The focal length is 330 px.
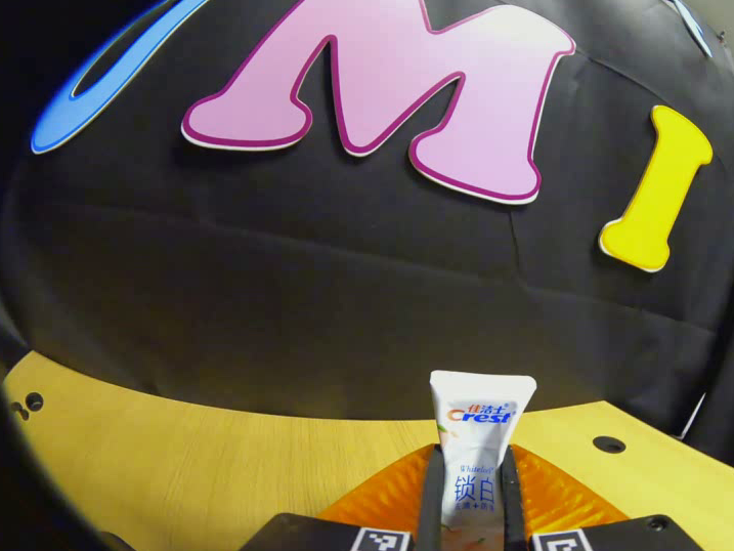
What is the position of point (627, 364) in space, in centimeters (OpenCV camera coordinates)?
(43.9, 17.4, 41.6)

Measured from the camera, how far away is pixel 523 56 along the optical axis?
0.887 ft

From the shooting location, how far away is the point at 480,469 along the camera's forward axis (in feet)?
0.339

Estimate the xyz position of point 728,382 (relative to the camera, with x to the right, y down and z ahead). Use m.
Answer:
(0.747, 0.256, 0.338)

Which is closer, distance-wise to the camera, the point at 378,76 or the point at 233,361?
the point at 378,76

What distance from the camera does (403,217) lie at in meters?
0.316

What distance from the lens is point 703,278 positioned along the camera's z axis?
0.378 metres

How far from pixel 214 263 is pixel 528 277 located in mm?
348

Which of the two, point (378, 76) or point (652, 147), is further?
point (652, 147)

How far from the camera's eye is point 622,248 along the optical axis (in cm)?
35.5

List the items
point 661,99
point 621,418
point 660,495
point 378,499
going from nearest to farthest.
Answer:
point 378,499
point 660,495
point 661,99
point 621,418

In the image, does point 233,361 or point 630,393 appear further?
point 630,393

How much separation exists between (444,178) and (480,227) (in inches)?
2.83

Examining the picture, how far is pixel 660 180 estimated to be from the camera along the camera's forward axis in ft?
1.069

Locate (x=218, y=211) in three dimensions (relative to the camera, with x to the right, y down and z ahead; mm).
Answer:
(-147, -69, 290)

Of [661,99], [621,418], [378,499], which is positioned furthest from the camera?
[621,418]

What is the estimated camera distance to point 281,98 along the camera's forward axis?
0.261 m

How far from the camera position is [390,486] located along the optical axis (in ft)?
0.302

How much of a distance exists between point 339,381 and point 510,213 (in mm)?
289

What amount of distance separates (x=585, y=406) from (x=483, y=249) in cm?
40.9

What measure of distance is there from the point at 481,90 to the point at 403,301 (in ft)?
0.882

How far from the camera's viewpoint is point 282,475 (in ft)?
0.915

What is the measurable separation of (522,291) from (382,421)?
0.268 meters
